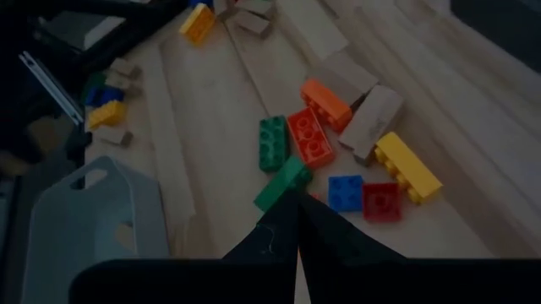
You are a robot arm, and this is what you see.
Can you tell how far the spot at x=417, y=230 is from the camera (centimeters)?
24.6cm.
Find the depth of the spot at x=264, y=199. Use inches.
11.1in.
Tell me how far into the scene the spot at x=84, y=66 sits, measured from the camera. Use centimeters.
57.9cm.
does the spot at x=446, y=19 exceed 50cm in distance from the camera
No.
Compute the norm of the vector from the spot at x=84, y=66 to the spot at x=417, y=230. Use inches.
26.8in.
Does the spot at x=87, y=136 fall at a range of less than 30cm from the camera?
No.
